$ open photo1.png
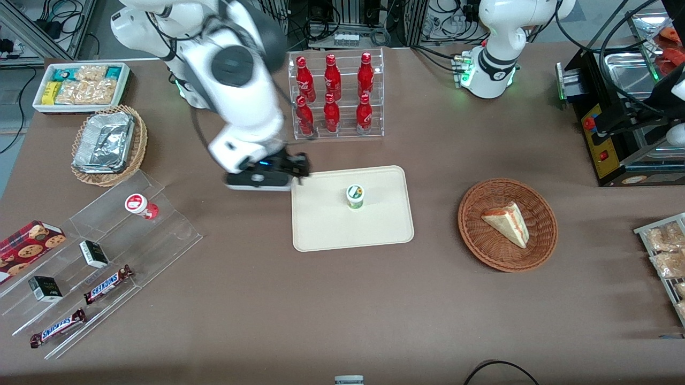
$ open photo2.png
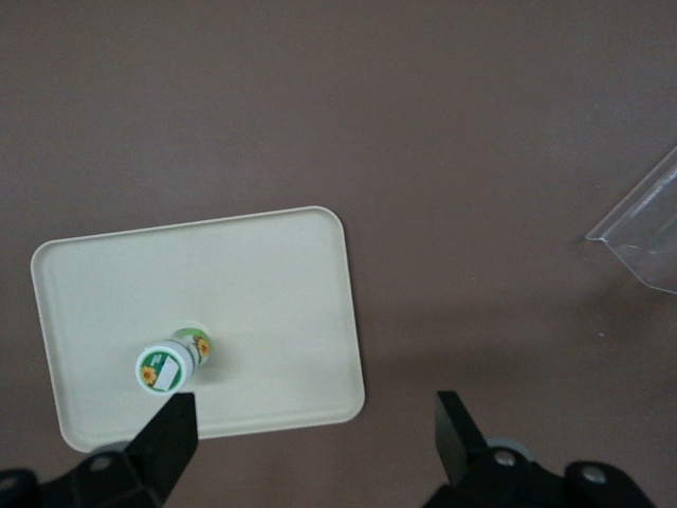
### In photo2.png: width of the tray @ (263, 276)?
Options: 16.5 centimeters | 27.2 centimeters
27.2 centimeters

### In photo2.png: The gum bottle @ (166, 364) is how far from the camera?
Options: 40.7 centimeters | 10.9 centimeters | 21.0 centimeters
40.7 centimeters

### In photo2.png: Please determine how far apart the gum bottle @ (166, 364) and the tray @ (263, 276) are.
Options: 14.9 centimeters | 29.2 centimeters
14.9 centimeters

